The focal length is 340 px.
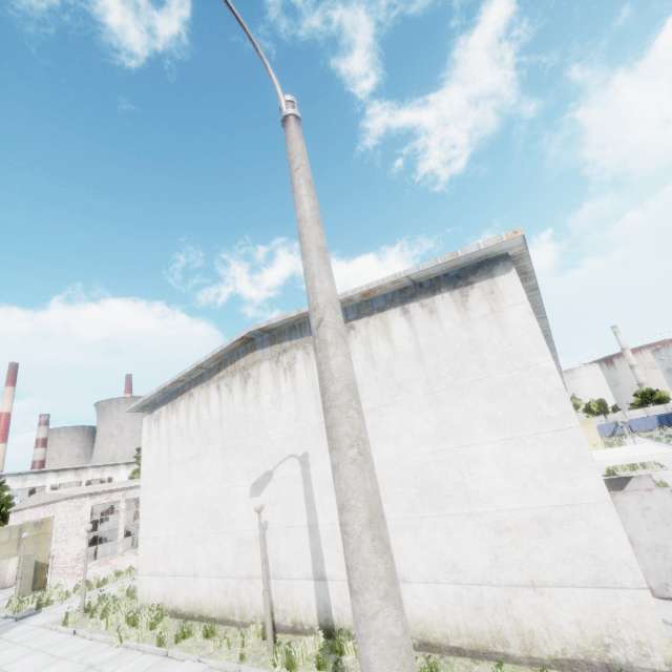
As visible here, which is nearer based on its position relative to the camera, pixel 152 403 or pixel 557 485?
pixel 557 485

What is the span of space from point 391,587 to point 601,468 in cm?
2906

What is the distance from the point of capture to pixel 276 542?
10.0 m

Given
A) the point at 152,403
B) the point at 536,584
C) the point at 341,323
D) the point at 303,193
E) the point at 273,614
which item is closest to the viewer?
the point at 341,323

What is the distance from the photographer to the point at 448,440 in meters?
7.83

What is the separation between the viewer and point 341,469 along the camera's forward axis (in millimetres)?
2945

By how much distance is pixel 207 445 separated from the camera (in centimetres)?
1273

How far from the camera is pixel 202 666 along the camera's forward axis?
8.22 meters

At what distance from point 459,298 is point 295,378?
18.2 feet

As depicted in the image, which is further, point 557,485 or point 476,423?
point 476,423

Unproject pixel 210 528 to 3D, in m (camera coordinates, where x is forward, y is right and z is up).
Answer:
(11.76, -4.39, -6.74)

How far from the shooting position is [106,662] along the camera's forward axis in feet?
31.3

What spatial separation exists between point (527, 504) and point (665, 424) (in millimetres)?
70186

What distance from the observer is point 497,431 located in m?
7.30

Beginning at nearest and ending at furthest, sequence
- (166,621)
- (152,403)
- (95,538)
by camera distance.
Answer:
1. (166,621)
2. (152,403)
3. (95,538)

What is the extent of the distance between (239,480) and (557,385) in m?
9.81

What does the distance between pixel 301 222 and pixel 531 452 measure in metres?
6.46

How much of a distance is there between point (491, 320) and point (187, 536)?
1277 cm

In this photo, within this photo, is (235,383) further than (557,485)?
Yes

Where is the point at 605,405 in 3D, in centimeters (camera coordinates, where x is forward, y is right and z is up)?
(6738, 5401, -1400)

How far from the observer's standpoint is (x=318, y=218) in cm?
399

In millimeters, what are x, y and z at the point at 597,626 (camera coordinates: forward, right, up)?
(5832, 4547, -5039)

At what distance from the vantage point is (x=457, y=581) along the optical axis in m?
7.17
